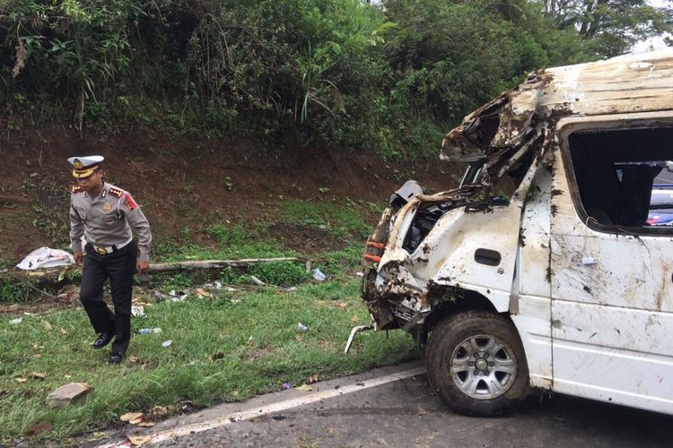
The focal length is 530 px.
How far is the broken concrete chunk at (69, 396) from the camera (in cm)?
354.1
